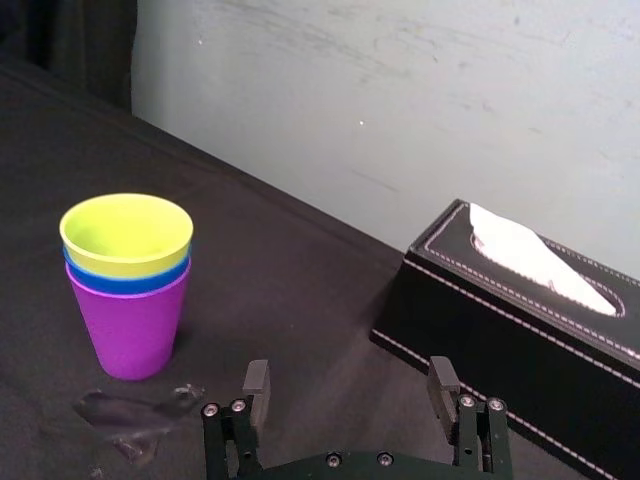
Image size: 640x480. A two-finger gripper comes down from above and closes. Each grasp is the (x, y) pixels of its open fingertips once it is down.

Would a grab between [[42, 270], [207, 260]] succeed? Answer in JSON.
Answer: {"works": true}

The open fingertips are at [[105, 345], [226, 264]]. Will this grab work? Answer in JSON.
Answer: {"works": false, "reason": "slips"}

